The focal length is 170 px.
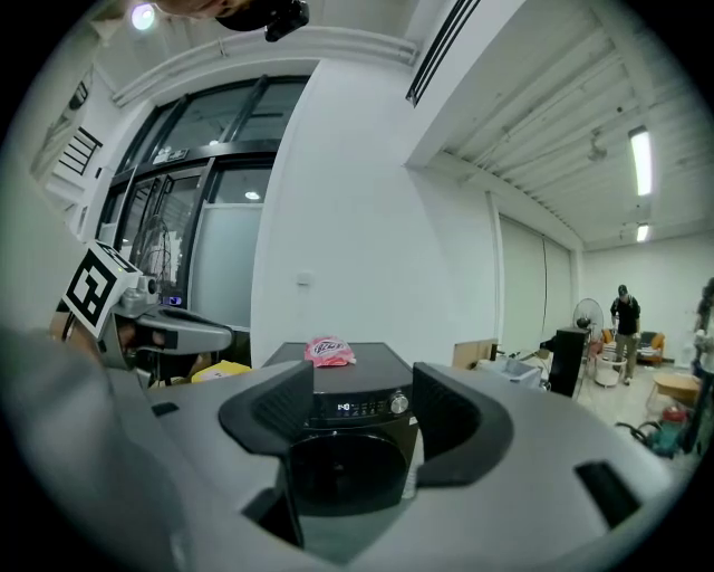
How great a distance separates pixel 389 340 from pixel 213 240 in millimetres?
1939

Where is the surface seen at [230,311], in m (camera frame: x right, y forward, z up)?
(-1.234, 1.336, -0.277)

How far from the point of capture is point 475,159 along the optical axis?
1.411 m

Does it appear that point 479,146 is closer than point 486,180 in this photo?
Yes

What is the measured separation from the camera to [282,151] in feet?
3.972

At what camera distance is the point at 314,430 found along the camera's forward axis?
421 mm

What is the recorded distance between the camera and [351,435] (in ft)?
1.411

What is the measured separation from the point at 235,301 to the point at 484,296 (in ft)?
8.072

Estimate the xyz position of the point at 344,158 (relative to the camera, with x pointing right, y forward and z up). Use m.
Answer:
(-0.157, 1.314, 1.116)

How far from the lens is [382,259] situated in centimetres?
132.2

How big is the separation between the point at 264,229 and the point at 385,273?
0.998 m

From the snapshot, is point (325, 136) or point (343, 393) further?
point (325, 136)

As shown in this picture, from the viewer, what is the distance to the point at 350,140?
1337 millimetres

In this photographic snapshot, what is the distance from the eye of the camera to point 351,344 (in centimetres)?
95.4

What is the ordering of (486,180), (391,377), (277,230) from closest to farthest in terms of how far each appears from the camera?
(391,377) < (277,230) < (486,180)

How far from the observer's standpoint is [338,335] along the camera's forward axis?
122.3 centimetres

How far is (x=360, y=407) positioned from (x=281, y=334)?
2.959ft
